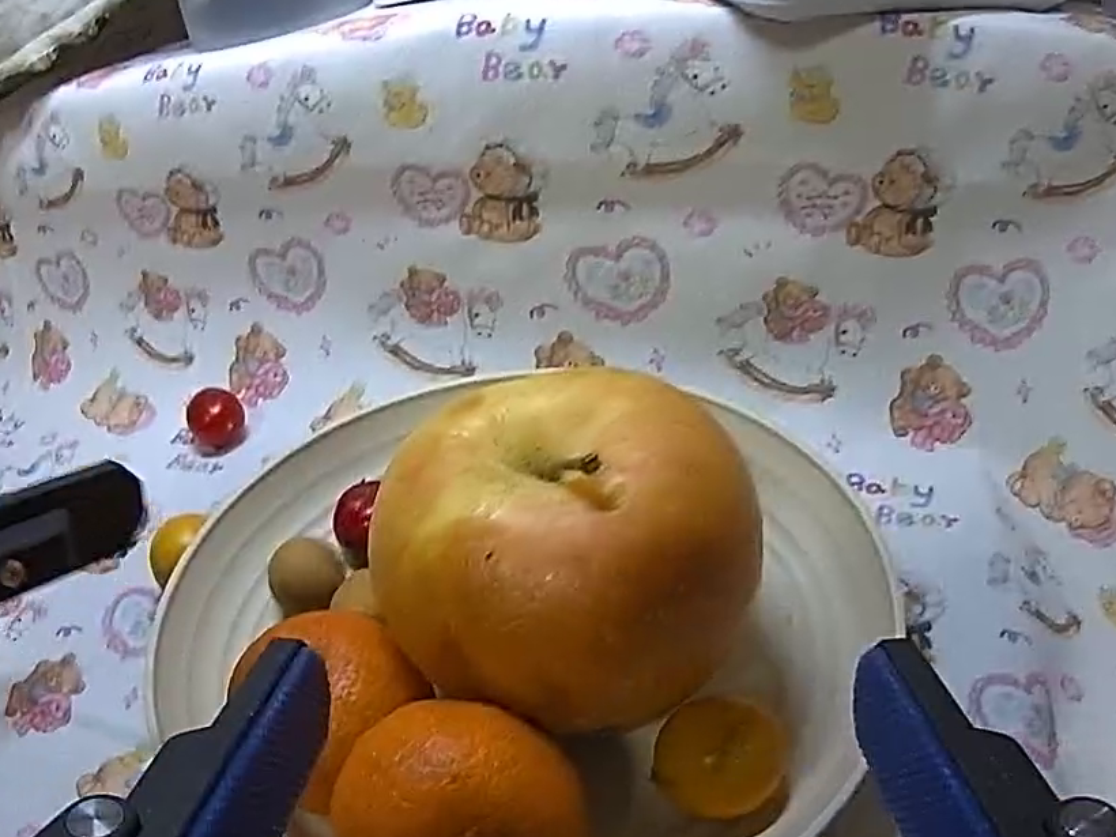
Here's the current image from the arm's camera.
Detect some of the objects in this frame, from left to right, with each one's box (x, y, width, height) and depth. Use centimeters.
red cherry tomato: [185, 387, 61, 66], 30.4 cm
small brown longan: [267, 536, 79, 78], 22.0 cm
red cherry tomato: [332, 479, 48, 80], 24.4 cm

